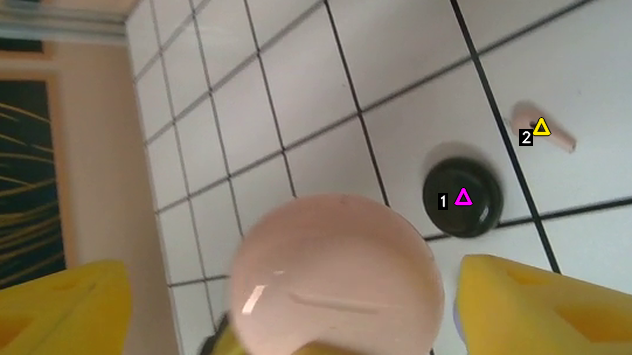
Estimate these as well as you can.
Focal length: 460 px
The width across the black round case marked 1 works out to 5 cm.
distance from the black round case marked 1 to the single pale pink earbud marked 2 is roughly 6 cm
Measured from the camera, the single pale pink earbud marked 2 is 24 cm away.
